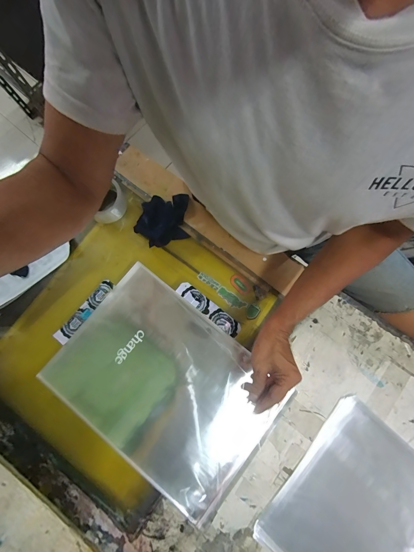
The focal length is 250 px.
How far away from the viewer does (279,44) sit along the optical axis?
154 millimetres

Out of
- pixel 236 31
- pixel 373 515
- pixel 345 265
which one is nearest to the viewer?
pixel 236 31

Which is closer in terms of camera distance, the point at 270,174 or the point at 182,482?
the point at 270,174

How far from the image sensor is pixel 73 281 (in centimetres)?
58.8

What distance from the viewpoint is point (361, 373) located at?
0.511m

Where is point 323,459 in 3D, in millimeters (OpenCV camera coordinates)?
(221, 349, 480)

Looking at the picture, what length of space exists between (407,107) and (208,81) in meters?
0.137

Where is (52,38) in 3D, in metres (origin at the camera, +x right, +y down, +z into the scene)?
(-0.131, -0.202, 0.215)

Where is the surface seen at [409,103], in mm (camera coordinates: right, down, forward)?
(121, -104, 152)

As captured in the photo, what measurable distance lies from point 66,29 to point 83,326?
464mm

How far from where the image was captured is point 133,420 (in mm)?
644

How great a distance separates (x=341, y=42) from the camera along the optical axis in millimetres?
132

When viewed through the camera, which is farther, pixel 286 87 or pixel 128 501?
pixel 128 501

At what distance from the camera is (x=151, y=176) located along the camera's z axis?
595 mm

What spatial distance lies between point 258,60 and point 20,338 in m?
0.659

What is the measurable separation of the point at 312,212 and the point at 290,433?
1.438ft

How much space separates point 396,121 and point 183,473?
599 millimetres

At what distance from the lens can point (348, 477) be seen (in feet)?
1.565

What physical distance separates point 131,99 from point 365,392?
618 millimetres

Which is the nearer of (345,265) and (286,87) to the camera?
(286,87)

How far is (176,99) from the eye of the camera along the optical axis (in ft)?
0.741

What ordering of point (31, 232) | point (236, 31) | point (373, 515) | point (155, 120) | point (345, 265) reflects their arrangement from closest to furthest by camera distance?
point (236, 31), point (31, 232), point (155, 120), point (345, 265), point (373, 515)

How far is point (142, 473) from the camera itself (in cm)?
47.4
